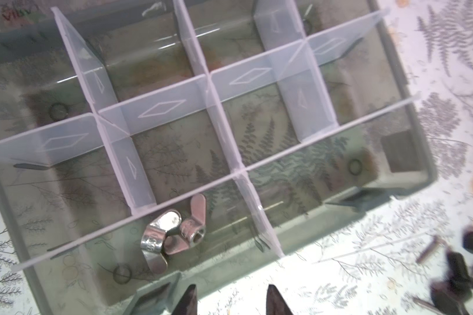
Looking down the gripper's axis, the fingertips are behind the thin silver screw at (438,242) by 0.09 m.
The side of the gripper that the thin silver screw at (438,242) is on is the right.
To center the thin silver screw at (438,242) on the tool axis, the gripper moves 0.21 m to the right and 0.06 m down.
